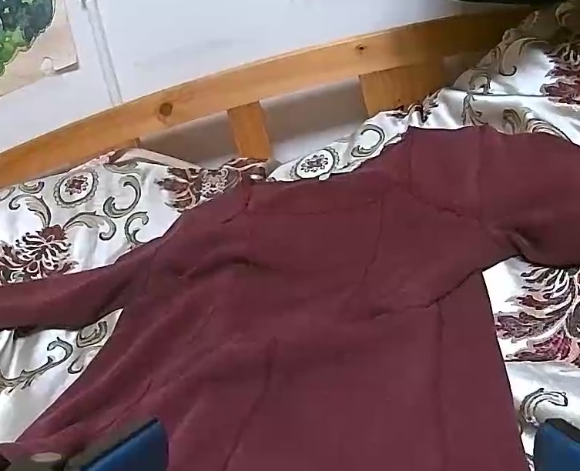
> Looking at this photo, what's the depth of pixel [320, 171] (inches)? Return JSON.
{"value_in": 27.8}
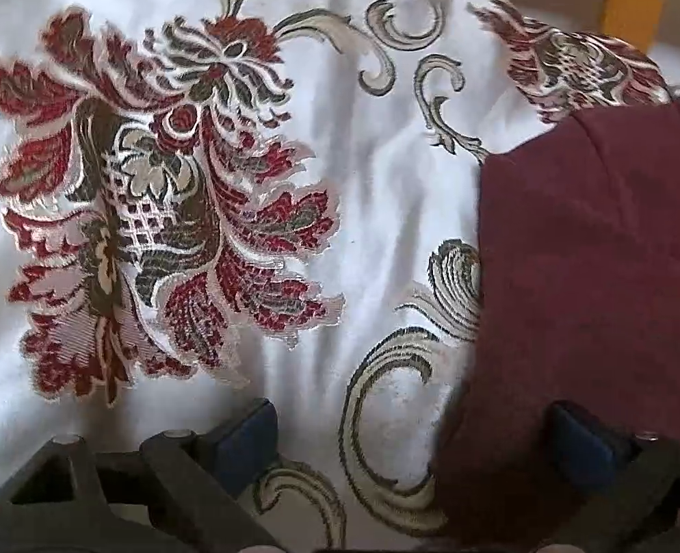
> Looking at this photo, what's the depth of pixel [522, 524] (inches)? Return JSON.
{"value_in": 5.0}
